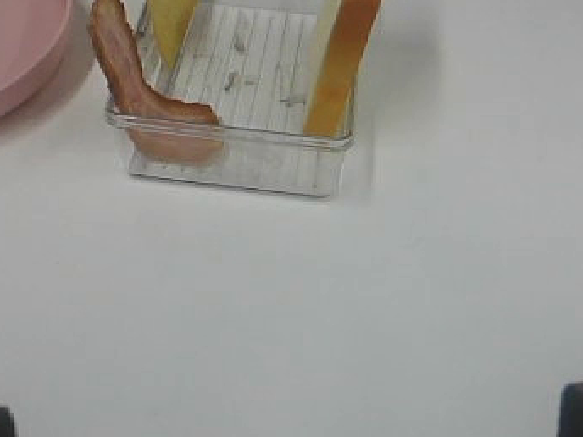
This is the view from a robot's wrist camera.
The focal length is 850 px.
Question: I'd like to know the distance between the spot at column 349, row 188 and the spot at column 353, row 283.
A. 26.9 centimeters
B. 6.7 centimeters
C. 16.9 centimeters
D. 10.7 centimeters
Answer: B. 6.7 centimeters

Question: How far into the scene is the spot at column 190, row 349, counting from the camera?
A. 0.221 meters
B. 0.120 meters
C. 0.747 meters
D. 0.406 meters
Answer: D. 0.406 meters

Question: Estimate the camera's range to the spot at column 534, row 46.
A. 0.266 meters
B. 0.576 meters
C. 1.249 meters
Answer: B. 0.576 meters

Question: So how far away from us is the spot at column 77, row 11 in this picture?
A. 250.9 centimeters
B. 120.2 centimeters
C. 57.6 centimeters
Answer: C. 57.6 centimeters

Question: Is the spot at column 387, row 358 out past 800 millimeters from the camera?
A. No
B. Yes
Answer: A. No

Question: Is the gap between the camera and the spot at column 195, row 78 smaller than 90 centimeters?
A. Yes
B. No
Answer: A. Yes

